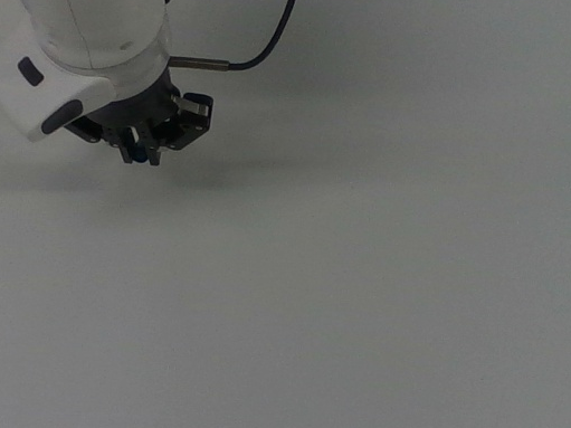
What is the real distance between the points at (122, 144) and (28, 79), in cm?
18.5
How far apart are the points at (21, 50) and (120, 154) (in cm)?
20.1
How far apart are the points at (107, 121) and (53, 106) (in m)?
0.08
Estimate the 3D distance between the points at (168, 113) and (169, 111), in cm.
0.5
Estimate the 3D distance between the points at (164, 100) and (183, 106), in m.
0.03
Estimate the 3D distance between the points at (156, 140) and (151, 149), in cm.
1.9
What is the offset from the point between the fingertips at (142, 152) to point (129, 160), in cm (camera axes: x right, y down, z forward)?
-1.1, 0.7, -1.0
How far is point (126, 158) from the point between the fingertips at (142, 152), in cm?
2.0
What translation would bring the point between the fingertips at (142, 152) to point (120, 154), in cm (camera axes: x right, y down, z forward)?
-1.8, 0.3, -2.0
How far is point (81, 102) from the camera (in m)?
0.65
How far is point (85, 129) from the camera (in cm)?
79.6
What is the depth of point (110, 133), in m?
0.79
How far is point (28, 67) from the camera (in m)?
0.65
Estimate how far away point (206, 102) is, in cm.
76.4
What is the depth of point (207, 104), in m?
0.76
